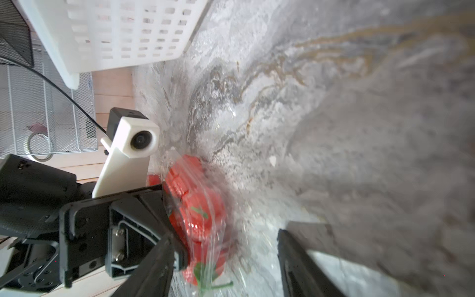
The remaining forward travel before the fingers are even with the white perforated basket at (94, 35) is 7.5 centimeters.
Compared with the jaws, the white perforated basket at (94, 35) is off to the left.
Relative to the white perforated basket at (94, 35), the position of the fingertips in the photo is lower.
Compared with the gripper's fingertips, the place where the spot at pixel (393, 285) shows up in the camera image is lower.
